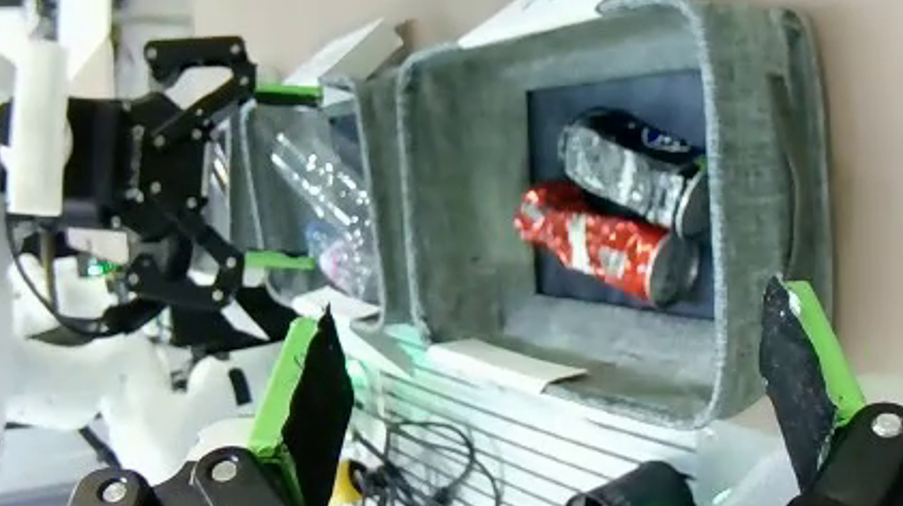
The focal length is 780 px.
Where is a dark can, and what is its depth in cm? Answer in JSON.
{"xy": [633, 164], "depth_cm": 44.8}
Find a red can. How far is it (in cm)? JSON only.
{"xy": [633, 258], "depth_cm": 44.9}
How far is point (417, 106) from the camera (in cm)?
56.0
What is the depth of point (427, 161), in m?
0.568
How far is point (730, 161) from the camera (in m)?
0.347
